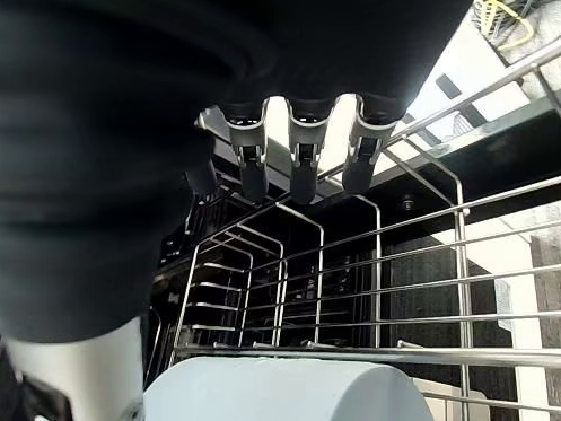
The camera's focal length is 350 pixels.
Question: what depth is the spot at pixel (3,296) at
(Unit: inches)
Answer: 2.3 in

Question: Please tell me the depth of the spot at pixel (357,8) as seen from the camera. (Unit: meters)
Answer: 0.062 m

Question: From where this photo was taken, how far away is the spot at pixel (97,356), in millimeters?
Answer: 67 mm

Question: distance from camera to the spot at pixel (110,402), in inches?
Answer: 2.8 in

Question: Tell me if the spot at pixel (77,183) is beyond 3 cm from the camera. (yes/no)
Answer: yes

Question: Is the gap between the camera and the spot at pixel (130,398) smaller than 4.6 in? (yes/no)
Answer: yes

